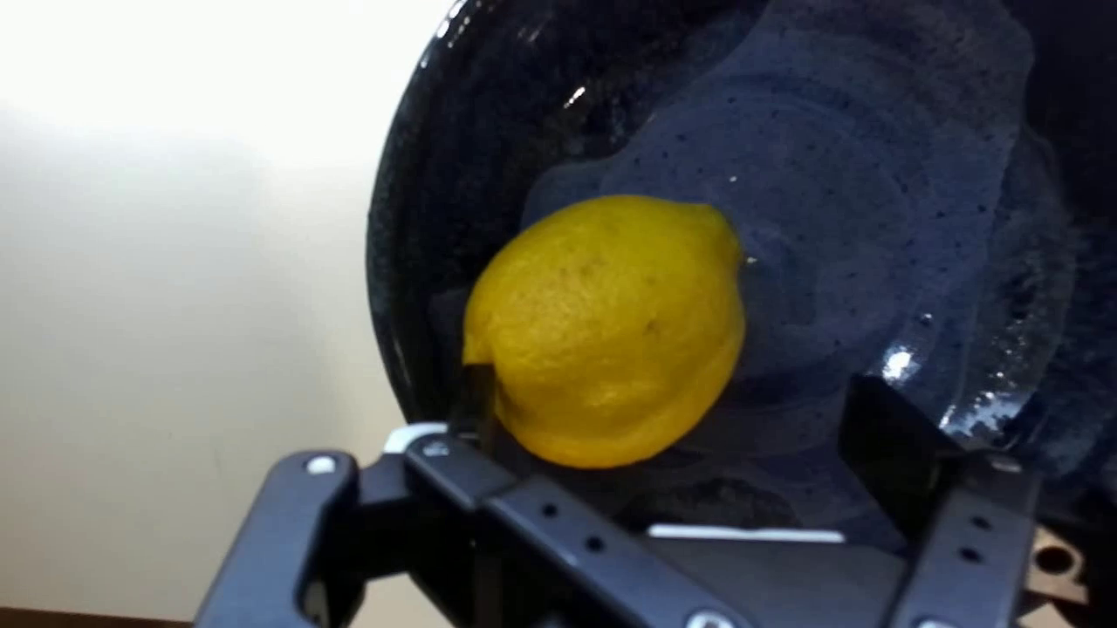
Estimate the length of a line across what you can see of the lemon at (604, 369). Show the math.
Physical span ≈ 6.7 cm
Opposite edges: (604, 197), (604, 467)
Span in the image = 467 - 197 = 270 px
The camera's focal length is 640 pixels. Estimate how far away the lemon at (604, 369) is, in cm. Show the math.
Depth = focal length * physical span / span in the image = 640 * 6.7 / 270 = 15.9 cm
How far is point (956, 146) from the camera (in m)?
0.172
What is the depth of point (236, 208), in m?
0.220
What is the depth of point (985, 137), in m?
0.169
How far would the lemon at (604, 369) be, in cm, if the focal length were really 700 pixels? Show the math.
Depth = focal length * physical span / span in the image = 700 * 6.7 / 270 = 17.4 cm
